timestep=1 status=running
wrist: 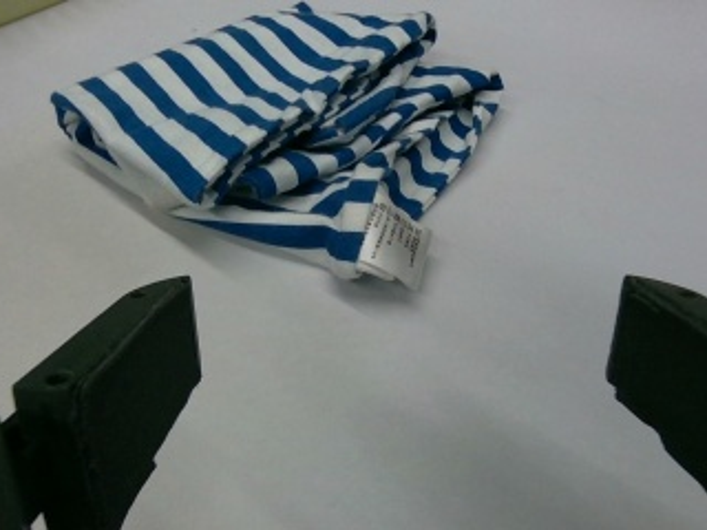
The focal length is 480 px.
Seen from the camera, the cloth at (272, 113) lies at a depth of 192 millimeters.
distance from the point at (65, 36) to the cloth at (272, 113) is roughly 235 millimeters
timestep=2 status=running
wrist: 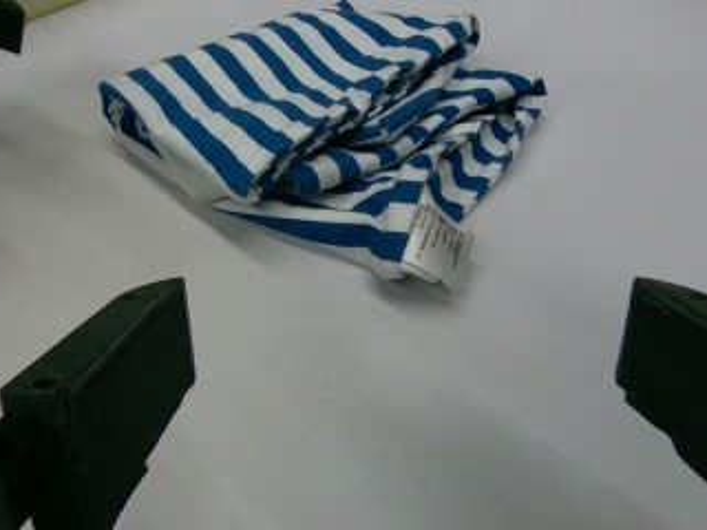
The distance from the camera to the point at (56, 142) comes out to 243 millimeters.
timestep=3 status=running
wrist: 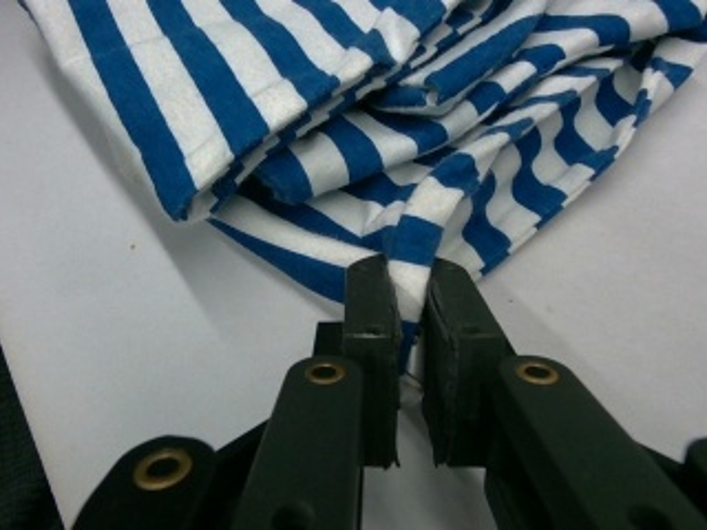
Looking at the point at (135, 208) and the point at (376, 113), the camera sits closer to the point at (376, 113).
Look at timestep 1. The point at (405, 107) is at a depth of 217 millimeters.
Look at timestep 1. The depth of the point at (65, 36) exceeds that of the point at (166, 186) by 156 millimeters.
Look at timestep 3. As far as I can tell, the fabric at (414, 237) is 93 millimeters from the camera.
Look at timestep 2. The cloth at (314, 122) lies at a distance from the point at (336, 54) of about 67 millimeters.
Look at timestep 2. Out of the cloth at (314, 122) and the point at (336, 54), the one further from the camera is the point at (336, 54).
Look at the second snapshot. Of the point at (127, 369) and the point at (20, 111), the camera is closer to the point at (127, 369).
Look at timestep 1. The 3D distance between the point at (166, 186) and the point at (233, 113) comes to 43 millimeters.
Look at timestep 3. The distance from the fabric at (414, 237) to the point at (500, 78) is 50 millimeters.
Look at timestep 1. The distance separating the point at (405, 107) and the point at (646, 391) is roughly 166 millimeters.
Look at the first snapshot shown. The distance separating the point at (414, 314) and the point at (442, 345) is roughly 14 millimeters.
